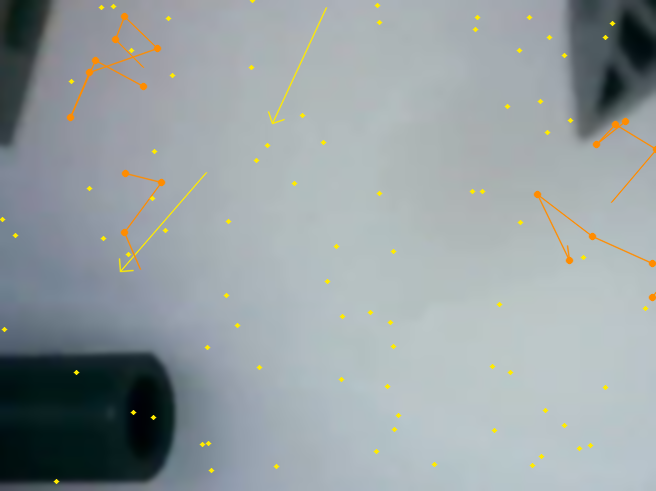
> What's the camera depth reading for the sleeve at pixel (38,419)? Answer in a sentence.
The camera sees the sleeve at pixel (38,419) at a depth of 0.136 meters.
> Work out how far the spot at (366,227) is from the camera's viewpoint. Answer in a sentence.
Seen from the camera, the spot at (366,227) lies at a depth of 0.181 meters.
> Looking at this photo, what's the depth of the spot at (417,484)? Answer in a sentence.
From the lens, the spot at (417,484) is about 0.165 meters away.
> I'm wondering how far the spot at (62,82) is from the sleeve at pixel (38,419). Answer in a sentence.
The distance of the sleeve at pixel (38,419) from the spot at (62,82) is about 0.091 meters.
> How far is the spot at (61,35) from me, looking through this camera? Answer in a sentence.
From where the picture was taken, the spot at (61,35) is about 0.180 meters away.
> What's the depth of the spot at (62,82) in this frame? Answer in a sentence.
The spot at (62,82) has a depth from the camera of 0.177 meters.
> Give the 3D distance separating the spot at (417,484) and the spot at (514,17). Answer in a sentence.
As the crow flies, the spot at (417,484) to the spot at (514,17) is 0.146 meters.
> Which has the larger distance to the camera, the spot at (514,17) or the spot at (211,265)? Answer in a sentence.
Out of the spot at (514,17) and the spot at (211,265), the one further from the camera is the spot at (514,17).
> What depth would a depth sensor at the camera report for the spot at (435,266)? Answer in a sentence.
Seen from the camera, the spot at (435,266) lies at a depth of 0.181 meters.
